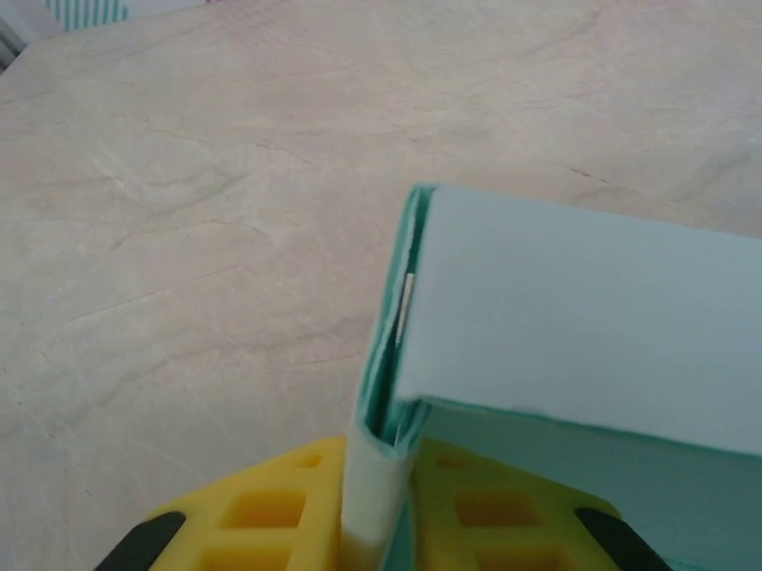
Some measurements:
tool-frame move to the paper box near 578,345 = Right by 2.8 cm / up by 3.5 cm / back by 1.2 cm.
